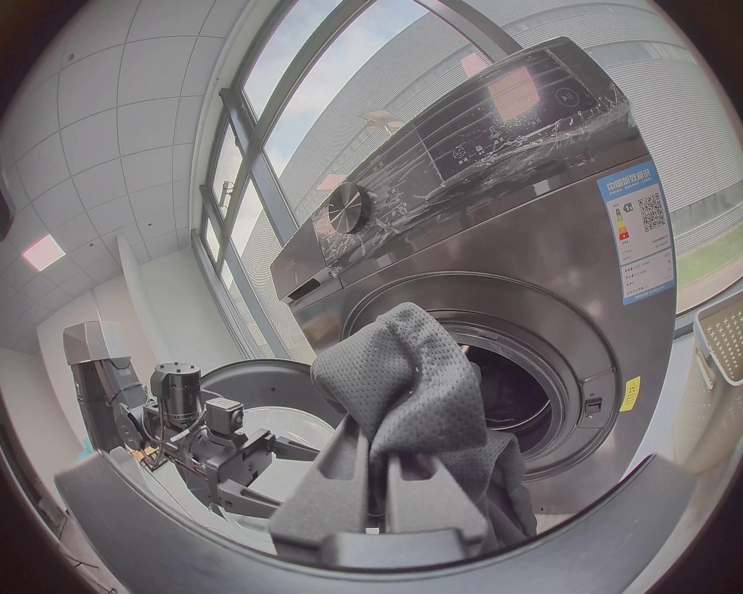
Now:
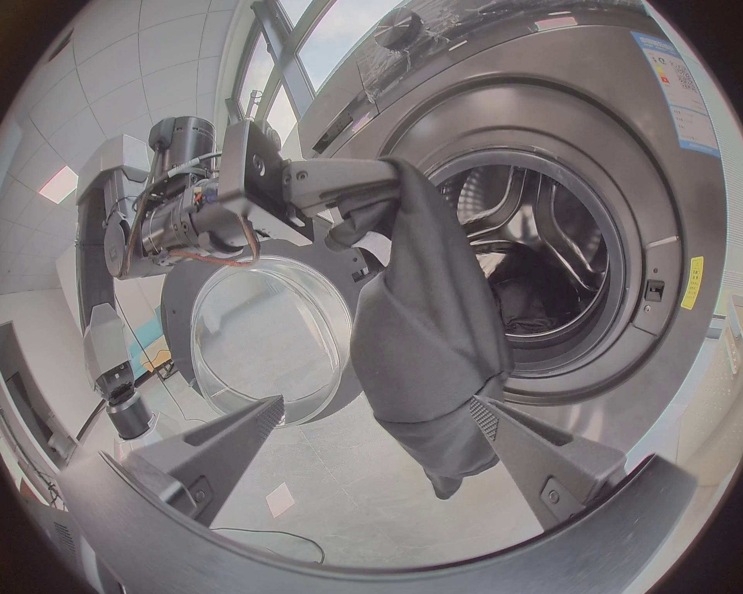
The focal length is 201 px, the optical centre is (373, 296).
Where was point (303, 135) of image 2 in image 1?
[275, 282]
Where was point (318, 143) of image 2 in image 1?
[291, 294]
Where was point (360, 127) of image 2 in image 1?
[327, 294]
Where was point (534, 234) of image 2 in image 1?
hidden
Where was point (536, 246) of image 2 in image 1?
hidden
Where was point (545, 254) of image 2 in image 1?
hidden
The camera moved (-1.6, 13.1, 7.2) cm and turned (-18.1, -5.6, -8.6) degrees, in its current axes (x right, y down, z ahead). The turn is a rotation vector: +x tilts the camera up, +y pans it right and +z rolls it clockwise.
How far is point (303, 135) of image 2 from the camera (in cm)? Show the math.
Match in image 1: (275, 282)
Lens distortion: too large to triangulate
Estimated depth ≈ 32.0 cm
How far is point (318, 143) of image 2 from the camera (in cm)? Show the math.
Match in image 1: (291, 294)
Lens distortion: too large to triangulate
Estimated depth ≈ 30.1 cm
